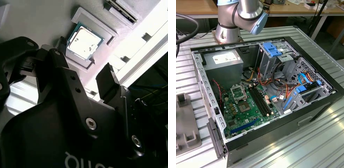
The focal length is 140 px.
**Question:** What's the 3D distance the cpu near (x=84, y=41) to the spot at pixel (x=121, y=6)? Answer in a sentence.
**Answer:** That's roughly 5.4 centimeters.

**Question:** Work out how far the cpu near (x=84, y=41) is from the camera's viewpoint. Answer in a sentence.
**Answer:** I'd estimate 16.9 centimeters.

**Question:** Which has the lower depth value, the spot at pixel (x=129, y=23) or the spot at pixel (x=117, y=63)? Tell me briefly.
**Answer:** The spot at pixel (x=129, y=23), it seems.

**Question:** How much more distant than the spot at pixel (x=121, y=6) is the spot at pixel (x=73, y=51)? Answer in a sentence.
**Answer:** The spot at pixel (x=73, y=51) sits 3.7 centimeters further back.

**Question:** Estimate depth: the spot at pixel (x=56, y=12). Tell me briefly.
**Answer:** About 15.9 centimeters from the camera.

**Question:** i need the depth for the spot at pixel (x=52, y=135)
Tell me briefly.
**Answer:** 6.1 centimeters from the camera.

